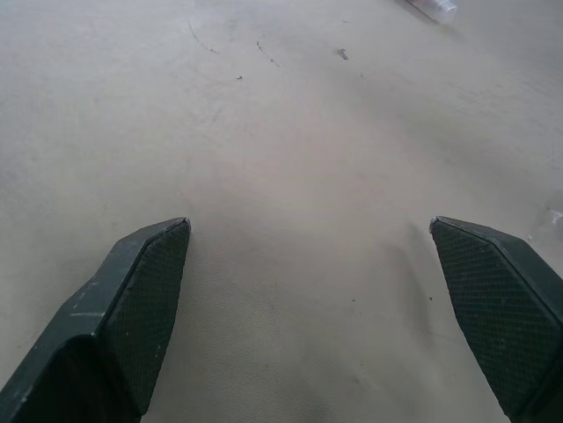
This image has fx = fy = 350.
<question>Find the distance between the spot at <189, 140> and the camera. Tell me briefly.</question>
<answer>Around 0.119 m.</answer>
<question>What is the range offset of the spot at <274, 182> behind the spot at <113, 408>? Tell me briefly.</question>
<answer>Just about 0.054 m.</answer>
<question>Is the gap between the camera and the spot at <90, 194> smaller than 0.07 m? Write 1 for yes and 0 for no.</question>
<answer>0</answer>
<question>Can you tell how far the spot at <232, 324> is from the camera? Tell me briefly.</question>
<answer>Roughly 0.093 m.</answer>
